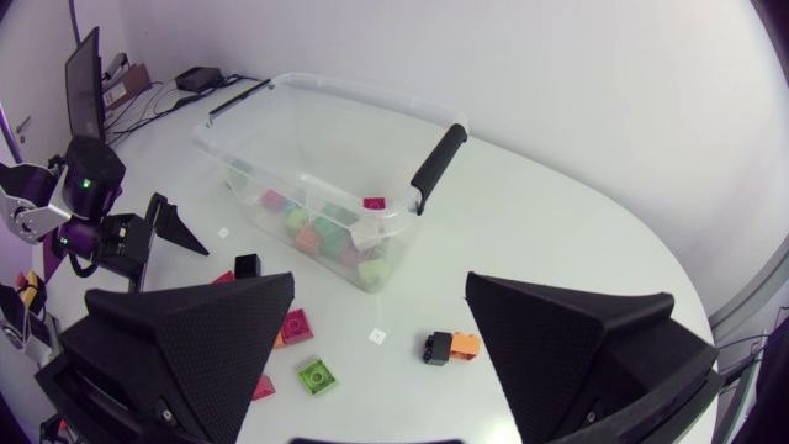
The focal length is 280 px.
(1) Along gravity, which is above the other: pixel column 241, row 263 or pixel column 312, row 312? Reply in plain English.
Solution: The one that's higher is pixel column 241, row 263.
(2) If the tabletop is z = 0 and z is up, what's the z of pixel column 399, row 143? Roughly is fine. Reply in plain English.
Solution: Pixel column 399, row 143 is 12 cm above the tabletop.
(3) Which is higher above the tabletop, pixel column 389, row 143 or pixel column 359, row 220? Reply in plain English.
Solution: The one that's higher is pixel column 359, row 220.
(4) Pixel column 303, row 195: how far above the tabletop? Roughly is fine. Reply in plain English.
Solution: Pixel column 303, row 195 is 17 cm above the tabletop.
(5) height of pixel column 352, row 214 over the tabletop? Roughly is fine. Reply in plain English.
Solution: Pixel column 352, row 214 is 18 cm above the tabletop.
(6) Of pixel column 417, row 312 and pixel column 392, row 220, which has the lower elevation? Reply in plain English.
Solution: The one that's lower is pixel column 417, row 312.
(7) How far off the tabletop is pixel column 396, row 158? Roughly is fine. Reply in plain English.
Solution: Pixel column 396, row 158 is 9 cm above the tabletop.
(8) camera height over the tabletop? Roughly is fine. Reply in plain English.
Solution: The camera is 32 cm above the tabletop.
